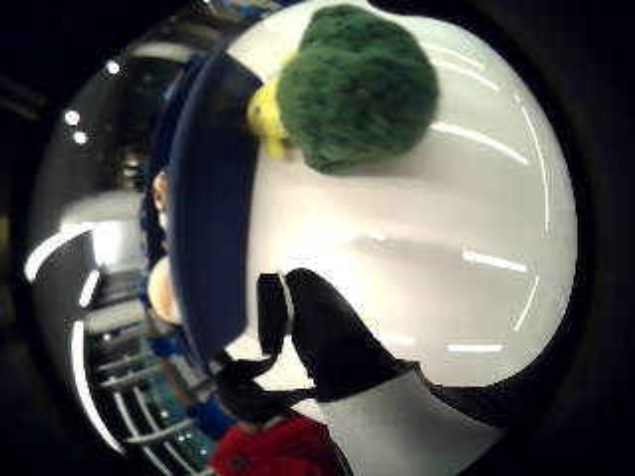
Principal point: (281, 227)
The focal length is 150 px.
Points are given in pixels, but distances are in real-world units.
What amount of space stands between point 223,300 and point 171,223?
11.4 centimetres

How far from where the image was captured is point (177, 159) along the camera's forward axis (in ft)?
0.302

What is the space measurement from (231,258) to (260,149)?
0.134m

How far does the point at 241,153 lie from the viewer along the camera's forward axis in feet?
0.482

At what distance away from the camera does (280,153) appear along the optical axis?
13.5cm

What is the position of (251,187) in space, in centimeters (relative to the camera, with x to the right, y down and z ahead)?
(-3.6, -4.8, 17.5)

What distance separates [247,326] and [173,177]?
23.5 cm

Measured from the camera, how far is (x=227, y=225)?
0.155m

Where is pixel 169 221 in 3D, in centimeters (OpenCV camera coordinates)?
(-8.6, -0.5, 10.1)

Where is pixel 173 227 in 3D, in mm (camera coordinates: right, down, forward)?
(-83, -1, 102)

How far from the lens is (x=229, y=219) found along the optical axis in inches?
6.12

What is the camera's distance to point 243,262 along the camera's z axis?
7.50 inches

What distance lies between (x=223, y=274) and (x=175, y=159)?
0.411 feet

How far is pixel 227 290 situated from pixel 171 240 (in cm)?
9.7

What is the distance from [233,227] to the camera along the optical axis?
0.536 ft

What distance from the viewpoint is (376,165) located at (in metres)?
0.104

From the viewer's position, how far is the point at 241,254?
7.26 inches
